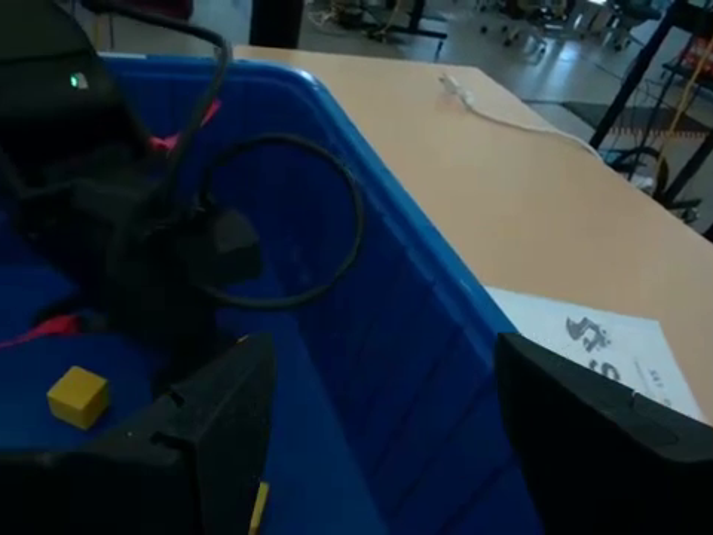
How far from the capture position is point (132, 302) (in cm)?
21.4

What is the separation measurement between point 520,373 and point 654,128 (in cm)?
399.7

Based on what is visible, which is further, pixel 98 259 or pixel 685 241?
pixel 685 241

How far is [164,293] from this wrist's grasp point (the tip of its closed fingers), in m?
0.150

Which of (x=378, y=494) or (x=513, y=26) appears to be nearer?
(x=378, y=494)

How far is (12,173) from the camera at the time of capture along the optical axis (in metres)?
0.216

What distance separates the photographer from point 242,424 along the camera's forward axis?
78mm

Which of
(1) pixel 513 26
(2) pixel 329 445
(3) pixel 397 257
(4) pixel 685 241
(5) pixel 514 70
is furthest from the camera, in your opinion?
(1) pixel 513 26

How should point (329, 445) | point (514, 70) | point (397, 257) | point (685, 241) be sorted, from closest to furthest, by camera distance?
1. point (397, 257)
2. point (329, 445)
3. point (685, 241)
4. point (514, 70)

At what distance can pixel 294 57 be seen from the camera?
107.5cm

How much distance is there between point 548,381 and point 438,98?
109.2 cm

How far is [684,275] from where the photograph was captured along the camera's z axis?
736mm

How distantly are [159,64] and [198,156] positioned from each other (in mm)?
88

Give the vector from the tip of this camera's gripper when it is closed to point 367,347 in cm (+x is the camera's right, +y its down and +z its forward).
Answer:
(0.2, 3.9, 24.2)

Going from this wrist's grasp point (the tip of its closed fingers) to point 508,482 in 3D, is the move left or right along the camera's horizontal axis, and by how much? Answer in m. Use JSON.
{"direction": "right", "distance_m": 0.067}

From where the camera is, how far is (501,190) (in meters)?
0.803

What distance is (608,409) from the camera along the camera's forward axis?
7.0 centimetres

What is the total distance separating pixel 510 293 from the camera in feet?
1.879

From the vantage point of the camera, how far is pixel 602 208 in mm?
843

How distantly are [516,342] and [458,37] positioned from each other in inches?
184.55

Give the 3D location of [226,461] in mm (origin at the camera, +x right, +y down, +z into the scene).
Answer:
(-19, 29, 71)

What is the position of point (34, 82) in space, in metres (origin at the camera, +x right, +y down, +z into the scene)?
(-0.155, -0.089, 0.224)

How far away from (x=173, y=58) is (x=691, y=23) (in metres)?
2.469

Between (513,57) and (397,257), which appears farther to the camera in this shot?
(513,57)

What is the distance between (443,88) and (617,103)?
1837 mm

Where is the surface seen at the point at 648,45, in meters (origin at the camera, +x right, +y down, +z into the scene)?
(1.409, -1.074, 2.372)

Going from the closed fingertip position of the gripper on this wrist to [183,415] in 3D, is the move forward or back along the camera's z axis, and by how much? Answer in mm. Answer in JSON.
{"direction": "back", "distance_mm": 44}
